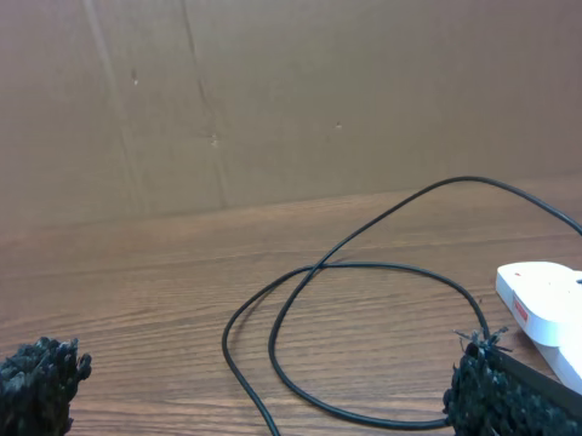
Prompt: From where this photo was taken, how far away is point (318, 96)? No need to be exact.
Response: roughly 57 centimeters

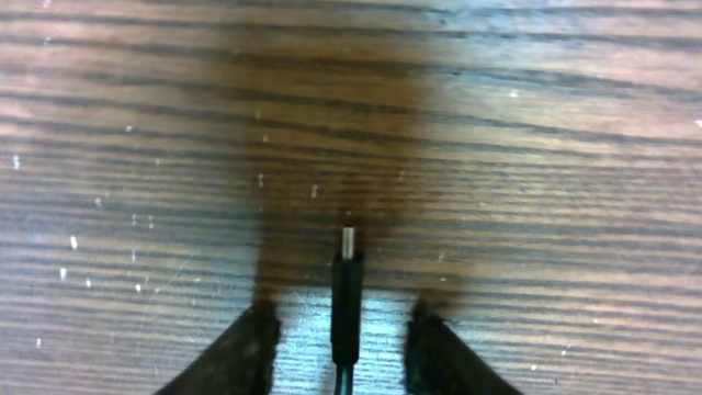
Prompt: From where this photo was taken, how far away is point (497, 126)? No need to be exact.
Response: roughly 8 centimeters

